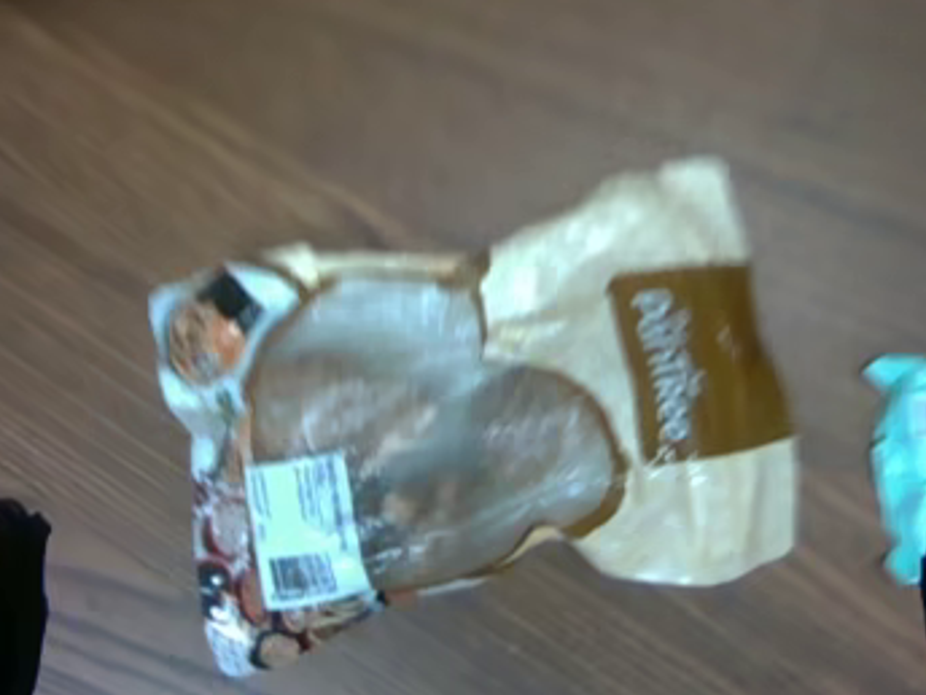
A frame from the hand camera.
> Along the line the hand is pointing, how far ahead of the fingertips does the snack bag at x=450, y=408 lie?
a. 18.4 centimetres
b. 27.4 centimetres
a
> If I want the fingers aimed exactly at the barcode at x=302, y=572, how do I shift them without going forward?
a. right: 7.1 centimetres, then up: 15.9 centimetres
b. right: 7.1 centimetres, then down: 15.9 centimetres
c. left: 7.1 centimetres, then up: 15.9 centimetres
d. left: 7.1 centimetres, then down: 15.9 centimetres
d
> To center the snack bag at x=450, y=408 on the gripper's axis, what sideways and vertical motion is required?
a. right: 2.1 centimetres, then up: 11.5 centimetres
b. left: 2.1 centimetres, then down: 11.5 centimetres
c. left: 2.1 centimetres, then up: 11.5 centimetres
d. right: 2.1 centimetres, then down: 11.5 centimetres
b
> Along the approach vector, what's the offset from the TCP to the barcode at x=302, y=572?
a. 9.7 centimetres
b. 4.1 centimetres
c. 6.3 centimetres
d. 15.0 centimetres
d
